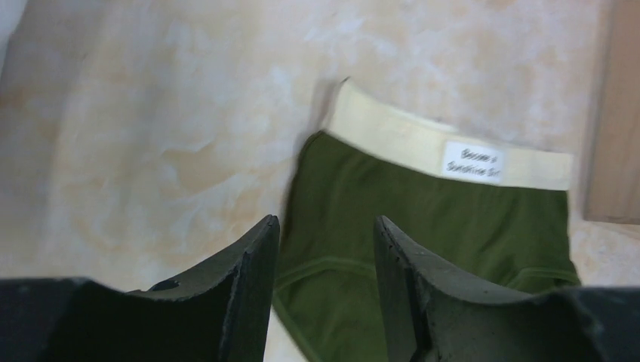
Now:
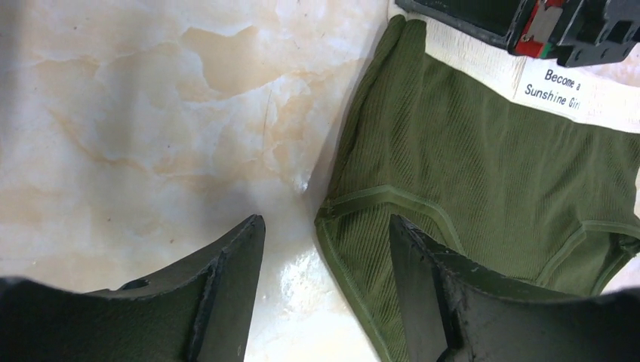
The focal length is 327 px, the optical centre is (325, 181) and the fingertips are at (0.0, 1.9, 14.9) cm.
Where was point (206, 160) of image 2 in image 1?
[180, 240]
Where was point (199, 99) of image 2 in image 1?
[175, 197]
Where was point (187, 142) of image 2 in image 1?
[166, 228]
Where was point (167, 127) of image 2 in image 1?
[152, 219]
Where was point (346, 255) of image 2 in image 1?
[297, 315]
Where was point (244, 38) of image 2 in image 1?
[206, 151]
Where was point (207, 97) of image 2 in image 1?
[180, 195]
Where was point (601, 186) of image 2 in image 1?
[536, 237]
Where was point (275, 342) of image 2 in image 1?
out of view
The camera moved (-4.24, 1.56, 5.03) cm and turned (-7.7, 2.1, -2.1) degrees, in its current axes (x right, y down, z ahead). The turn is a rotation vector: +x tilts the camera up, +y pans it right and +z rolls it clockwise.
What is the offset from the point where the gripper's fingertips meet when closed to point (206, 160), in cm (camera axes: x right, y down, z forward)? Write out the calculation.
Match in image 1: (180, 240)
Lens distortion: small
Corrected for the turn = (180, 240) rotated by (7.7, -2.1, 2.1) degrees = (166, 191)
Shift in x = 166 - 206 = -40 px
Pixels from centre = 166 - 325 = -159 px
Depth = (focal length × move right - pixels from centre × move ahead) / shift = (327 × (-4.24) - (-159) × 5.03) / (-40) = (-1386.48 - (-799.77)) / (-40) = -586.71 / (-40) = 14.7 cm
Right of the camera = (x - centre x) × depth / focal length = (206 - 325) × 14.7 / 327 = -5.3 cm
Down from the camera = (y - centre y) × depth / focal length = (160 - 181) × 14.7 / 327 = -0.9 cm
Offset = (right, down, depth) - fingertips = (-5.3, -0.9, 14.7) - (0.0, 1.9, 14.9) = (-5.3, -2.8, -0.2) cm
Would the fingertips close on that exact spot? no
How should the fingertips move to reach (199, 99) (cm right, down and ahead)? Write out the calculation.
Match in image 1: (175, 197)
Lens distortion: small
Corrected for the turn = (175, 197) rotated by (7.7, -2.1, 2.1) degrees = (160, 147)
Shift in y = 147 - 99 = 48 px
Pixels from centre = 147 - 181 = -34 px
Depth = (focal length × move down - pixels from centre × move ahead) / shift = (327 × 1.56 - (-34) × 5.03) / 48 = (510.12 - (-171.02)) / 48 = 681.14 / 48 = 14.2 cm
Right of the camera = (x - centre x) × depth / focal length = (199 - 325) × 14.2 / 327 = -5.5 cm
Down from the camera = (y - centre y) × depth / focal length = (99 - 181) × 14.2 / 327 = -3.6 cm
Offset = (right, down, depth) - fingertips = (-5.5, -3.6, 14.2) - (0.0, 1.9, 14.9) = (-5.5, -5.5, -0.7) cm
Would the fingertips close on that exact spot? no
